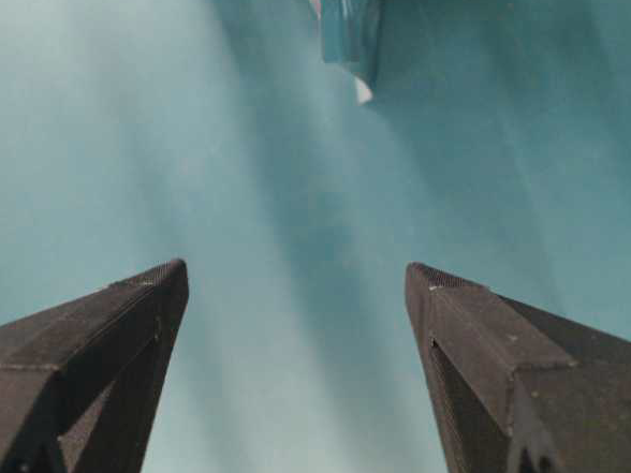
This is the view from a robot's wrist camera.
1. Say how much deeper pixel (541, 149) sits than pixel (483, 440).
0.203m behind.
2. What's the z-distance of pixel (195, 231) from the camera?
About 0.334m.
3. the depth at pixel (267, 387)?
0.341m from the camera.
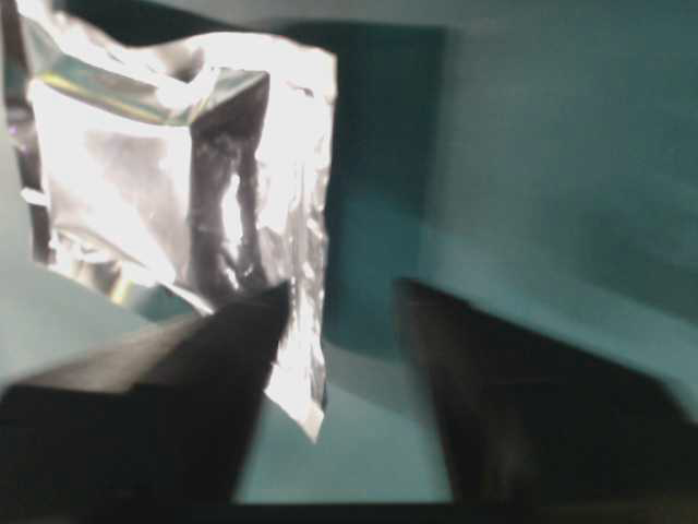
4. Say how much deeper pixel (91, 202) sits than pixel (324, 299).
0.060m behind.
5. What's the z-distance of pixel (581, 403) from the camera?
About 0.100m.
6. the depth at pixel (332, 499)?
0.264m from the camera.
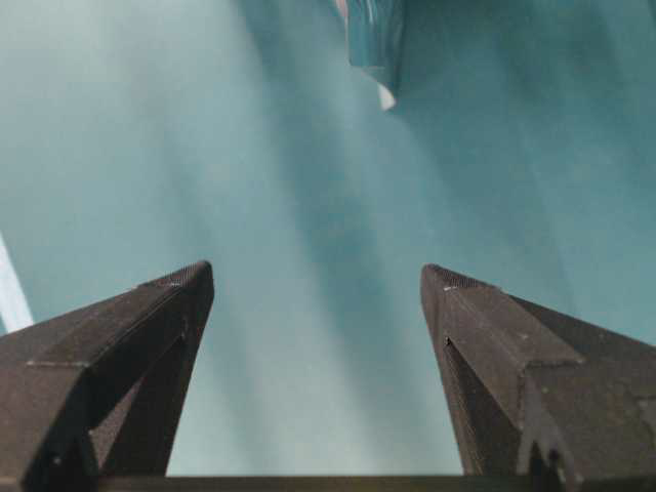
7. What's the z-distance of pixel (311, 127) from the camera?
About 0.324m.
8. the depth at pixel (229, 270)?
0.338m from the camera.
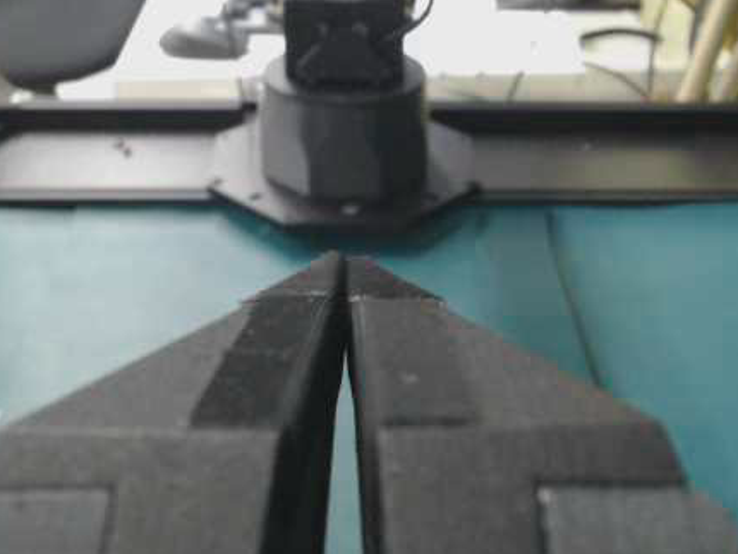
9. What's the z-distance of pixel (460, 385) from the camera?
About 0.101m.
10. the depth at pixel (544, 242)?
0.700m from the camera.
